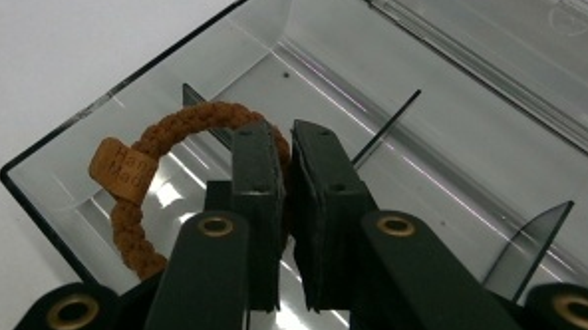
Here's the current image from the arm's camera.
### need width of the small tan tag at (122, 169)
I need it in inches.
Approximately 0.5 inches.

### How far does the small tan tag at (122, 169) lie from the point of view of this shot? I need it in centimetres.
The camera is 9.6 centimetres from the small tan tag at (122, 169).

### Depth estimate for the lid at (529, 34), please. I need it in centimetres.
The camera is 20.2 centimetres from the lid at (529, 34).

